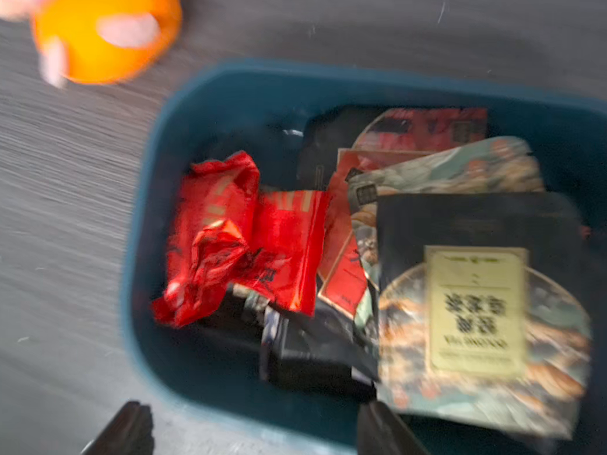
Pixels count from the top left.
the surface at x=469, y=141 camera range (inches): 7.7
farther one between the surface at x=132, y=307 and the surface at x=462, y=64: surface at x=462, y=64
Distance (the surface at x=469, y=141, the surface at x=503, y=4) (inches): 4.4
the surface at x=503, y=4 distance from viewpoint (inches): 9.7
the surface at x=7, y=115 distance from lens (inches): 10.4
